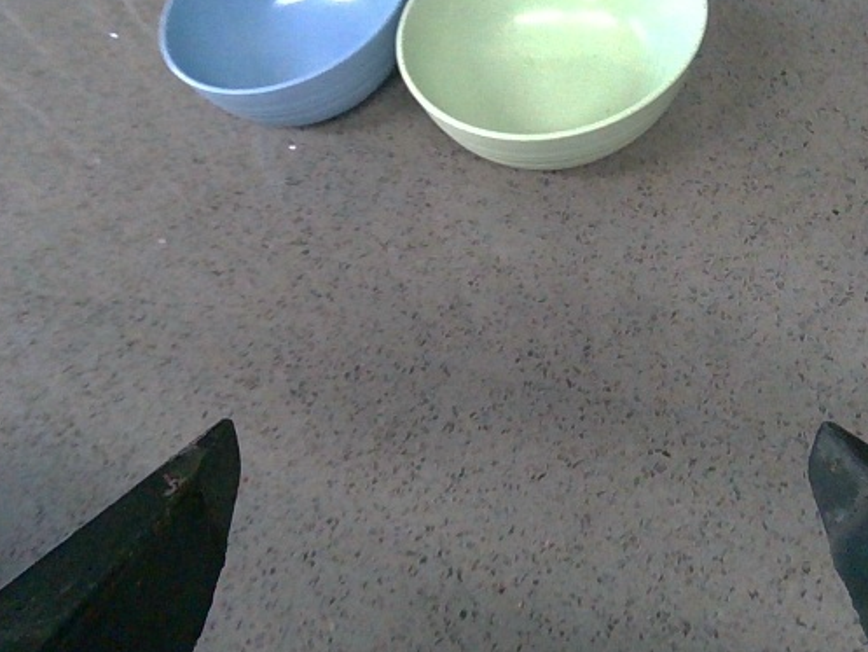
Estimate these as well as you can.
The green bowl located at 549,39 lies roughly 30.5 cm from the fingertips.
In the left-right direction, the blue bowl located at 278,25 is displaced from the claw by 11.0 cm left.
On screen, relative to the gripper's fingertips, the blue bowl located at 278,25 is higher.
